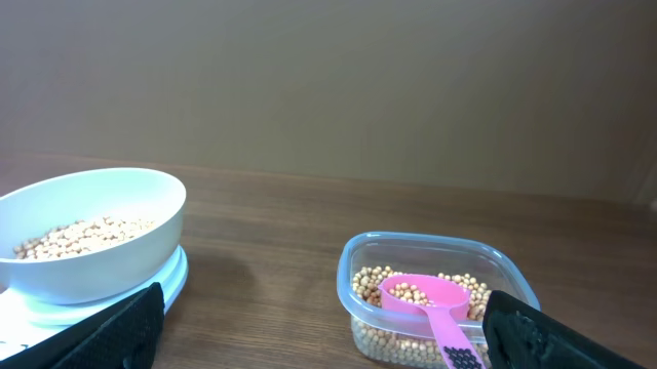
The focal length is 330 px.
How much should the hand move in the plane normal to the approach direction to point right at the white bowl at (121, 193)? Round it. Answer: Left 23 cm, then down 9 cm.
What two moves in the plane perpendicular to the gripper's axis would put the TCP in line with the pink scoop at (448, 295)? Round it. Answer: Right 11 cm, then down 15 cm.
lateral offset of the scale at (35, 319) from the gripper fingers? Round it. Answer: Left 24 cm.
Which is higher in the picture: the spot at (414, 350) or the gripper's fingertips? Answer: The gripper's fingertips.
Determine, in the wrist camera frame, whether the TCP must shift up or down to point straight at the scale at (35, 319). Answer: Down.
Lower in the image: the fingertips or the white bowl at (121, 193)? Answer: The fingertips.
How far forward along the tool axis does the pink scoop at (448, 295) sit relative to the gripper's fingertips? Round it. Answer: Around 16 cm.
